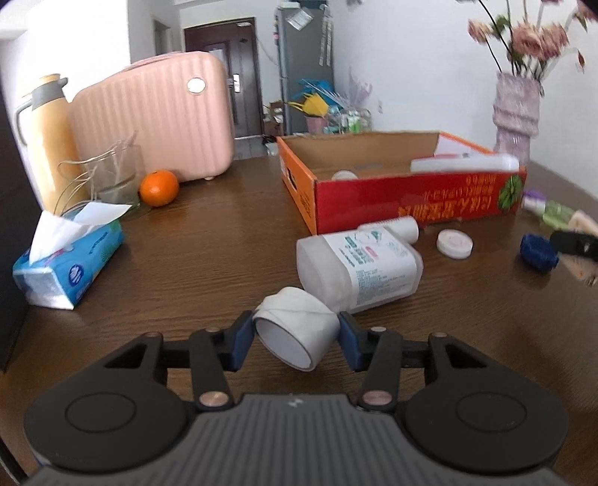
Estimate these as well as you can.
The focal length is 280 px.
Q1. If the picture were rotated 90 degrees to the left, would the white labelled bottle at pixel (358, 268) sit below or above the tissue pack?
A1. above

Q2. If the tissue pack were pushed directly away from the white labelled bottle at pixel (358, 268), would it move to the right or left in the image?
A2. left

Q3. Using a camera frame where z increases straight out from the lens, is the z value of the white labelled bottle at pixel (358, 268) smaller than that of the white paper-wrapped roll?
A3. no

